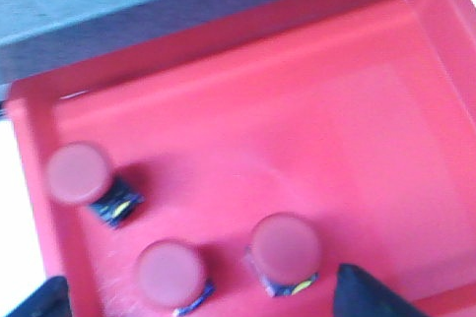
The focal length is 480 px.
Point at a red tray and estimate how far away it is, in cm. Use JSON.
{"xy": [362, 118], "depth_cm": 34.6}
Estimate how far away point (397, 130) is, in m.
0.34
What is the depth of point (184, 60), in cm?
36.0
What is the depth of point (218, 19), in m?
0.32
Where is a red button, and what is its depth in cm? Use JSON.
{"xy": [285, 246], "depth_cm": 25.2}
